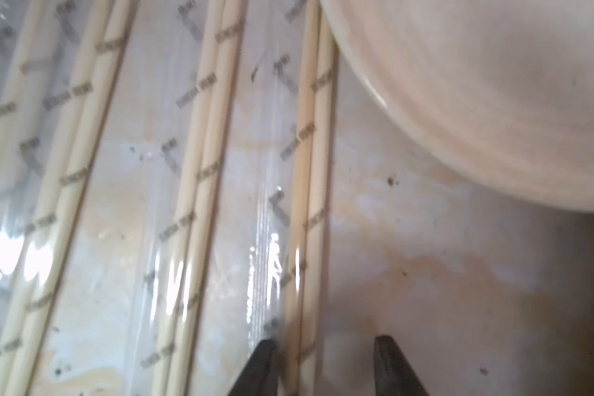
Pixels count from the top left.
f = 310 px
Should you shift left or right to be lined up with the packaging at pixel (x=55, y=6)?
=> Left for the packaging at pixel (x=55, y=6).
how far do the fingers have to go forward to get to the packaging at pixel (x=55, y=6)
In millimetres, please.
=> That'd be 44 mm.
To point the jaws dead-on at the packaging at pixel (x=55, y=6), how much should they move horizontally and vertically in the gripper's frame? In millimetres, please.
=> It's 82 mm to the left and 92 mm up.
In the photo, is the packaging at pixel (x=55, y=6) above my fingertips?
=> Yes.
